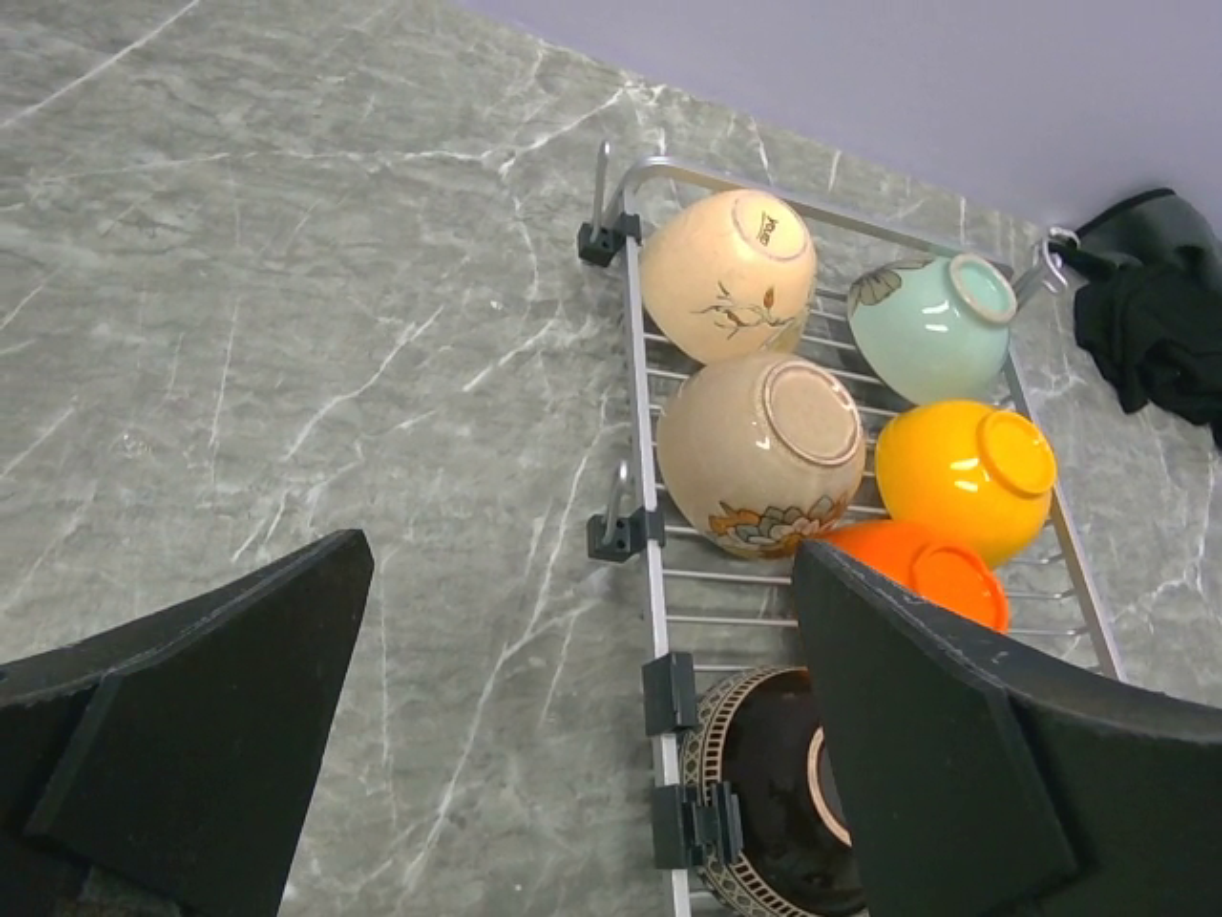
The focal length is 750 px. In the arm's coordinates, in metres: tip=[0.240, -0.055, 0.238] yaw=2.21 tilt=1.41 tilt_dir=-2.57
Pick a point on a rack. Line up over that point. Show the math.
Rack: at (718, 621)
Where the gripper would land: (398, 731)
Gap right in the picture ≈ 0.164 m
Gap up in the picture ≈ 0.070 m
Picture right, in the arm's axes = (cos(yaw), sin(yaw)) = (cos(2.21), sin(2.21)) = (-0.597, 0.803)
Picture up, in the arm's axes = (-sin(yaw), cos(yaw)) = (-0.803, -0.597)
Move = gap right · picture right + gap up · picture up = 0.164 · (-0.597, 0.803) + 0.070 · (-0.803, -0.597) = (-0.154, 0.090) m
Goal = tip + move = (0.240, -0.055) + (-0.154, 0.090) = (0.086, 0.035) m
Distance to move = √((-0.154)² + 0.090²) = 0.178 m
Lined up before moving (within 0.02 m)? 0.178 ≥ 0.02, so no
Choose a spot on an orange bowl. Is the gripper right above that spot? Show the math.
Orange bowl: at (944, 572)
Where the gripper would land: (398, 731)
Gap right in the picture ≈ 0.241 m
Gap up in the picture ≈ 0.080 m
Picture right, in the arm's axes = (cos(yaw), sin(yaw)) = (cos(2.21), sin(2.21)) = (-0.597, 0.803)
Picture up, in the arm's axes = (-sin(yaw), cos(yaw)) = (-0.803, -0.597)
Move = gap right · picture right + gap up · picture up = 0.241 · (-0.597, 0.803) + 0.080 · (-0.803, -0.597) = (-0.208, 0.146) m
Goal = tip + move = (0.240, -0.055) + (-0.208, 0.146) = (0.032, 0.091) m
Distance to move = √((-0.208)² + 0.146²) = 0.254 m
Lined up (within 0.02 m)? 0.254 ≥ 0.02, so no
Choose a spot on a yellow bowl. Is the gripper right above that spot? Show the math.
Yellow bowl: at (965, 469)
Where the gripper would land: (398, 731)
Gap right in the picture ≈ 0.275 m
Gap up in the picture ≈ 0.147 m
Picture right, in the arm's axes = (cos(yaw), sin(yaw)) = (cos(2.21), sin(2.21)) = (-0.597, 0.803)
Picture up, in the arm's axes = (-sin(yaw), cos(yaw)) = (-0.803, -0.597)
Move = gap right · picture right + gap up · picture up = 0.275 · (-0.597, 0.803) + 0.147 · (-0.803, -0.597) = (-0.282, 0.133) m
Goal = tip + move = (0.240, -0.055) + (-0.282, 0.133) = (-0.042, 0.078) m
Distance to move = √((-0.282)² + 0.133²) = 0.312 m
Lined up (within 0.02 m)? 0.312 ≥ 0.02, so no
